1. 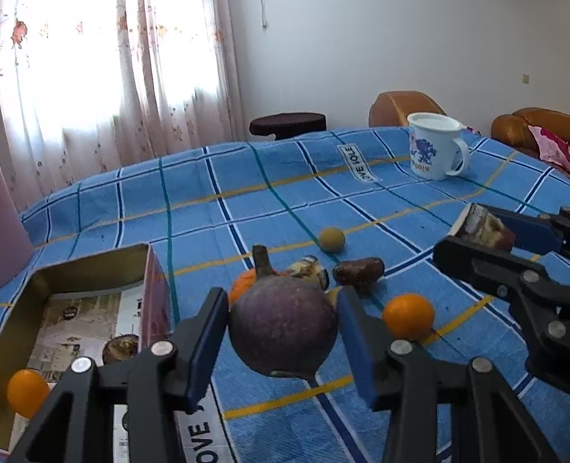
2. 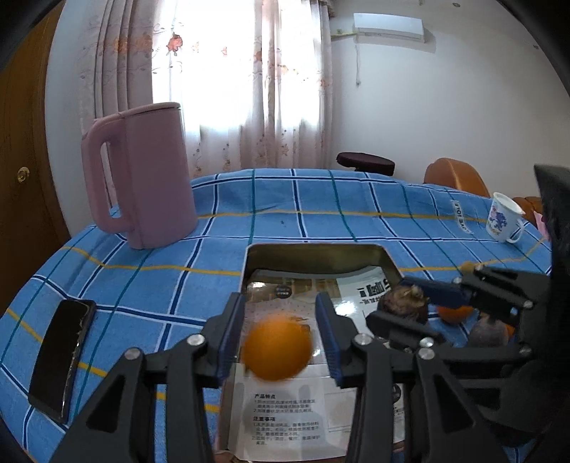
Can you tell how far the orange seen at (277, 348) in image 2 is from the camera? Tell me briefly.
0.086 m, roughly.
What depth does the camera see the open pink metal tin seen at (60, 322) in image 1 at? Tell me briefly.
About 0.200 m from the camera.
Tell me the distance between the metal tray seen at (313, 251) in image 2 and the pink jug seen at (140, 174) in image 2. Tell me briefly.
It comes to 0.250 m.
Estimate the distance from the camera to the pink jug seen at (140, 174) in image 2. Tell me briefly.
Roughly 0.246 m from the viewpoint.
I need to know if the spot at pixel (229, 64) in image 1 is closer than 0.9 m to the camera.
No
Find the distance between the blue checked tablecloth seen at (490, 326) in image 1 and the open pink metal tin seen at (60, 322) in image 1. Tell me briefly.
0.380 m
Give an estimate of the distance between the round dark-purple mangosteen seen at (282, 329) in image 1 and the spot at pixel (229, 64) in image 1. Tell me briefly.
About 2.481 m, straight-line.
